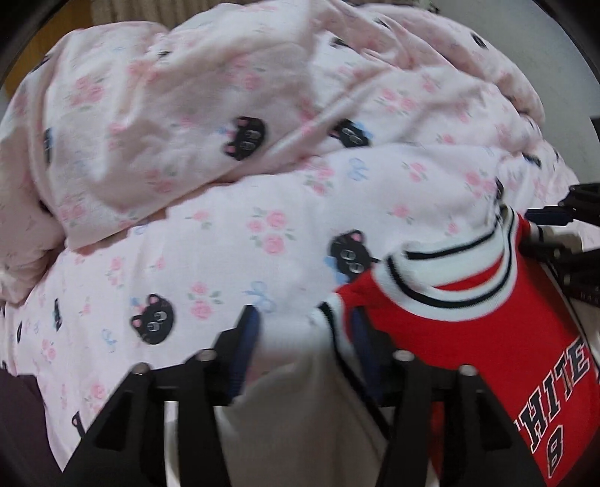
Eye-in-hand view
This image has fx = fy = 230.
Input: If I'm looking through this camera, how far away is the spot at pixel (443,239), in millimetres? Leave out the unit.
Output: 132
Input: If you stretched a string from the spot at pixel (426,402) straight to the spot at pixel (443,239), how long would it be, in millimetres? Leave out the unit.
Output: 114
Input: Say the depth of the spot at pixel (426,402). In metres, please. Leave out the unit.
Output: 0.050
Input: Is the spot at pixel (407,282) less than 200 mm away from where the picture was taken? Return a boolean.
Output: True
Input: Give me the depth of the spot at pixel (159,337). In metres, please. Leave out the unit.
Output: 0.111
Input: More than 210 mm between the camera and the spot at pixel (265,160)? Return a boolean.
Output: False
